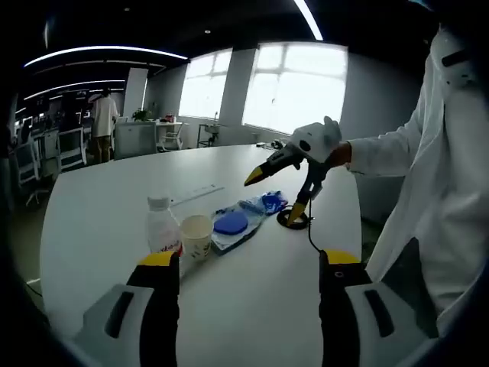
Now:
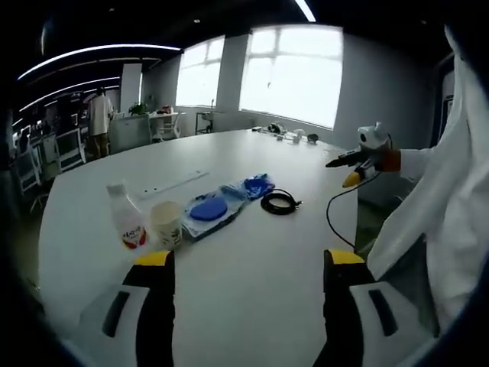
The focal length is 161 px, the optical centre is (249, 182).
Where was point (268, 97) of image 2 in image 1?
[272, 113]
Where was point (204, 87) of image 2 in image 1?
[208, 100]
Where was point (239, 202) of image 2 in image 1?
[258, 218]
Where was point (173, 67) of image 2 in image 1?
[179, 76]
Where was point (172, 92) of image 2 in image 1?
[176, 101]
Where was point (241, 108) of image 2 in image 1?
[244, 123]
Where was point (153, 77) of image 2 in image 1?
[158, 84]
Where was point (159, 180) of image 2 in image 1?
[174, 191]
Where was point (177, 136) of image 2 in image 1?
[180, 146]
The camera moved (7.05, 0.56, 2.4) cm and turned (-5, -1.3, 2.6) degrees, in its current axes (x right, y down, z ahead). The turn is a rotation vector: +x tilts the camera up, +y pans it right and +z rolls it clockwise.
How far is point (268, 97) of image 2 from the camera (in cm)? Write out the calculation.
In image 1: (272, 113)
Lens distortion: too large to triangulate
Estimated depth ≈ 247.2 cm
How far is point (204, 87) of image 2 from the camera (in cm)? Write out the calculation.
In image 1: (208, 100)
Lens distortion: too large to triangulate
Estimated depth ≈ 320.0 cm
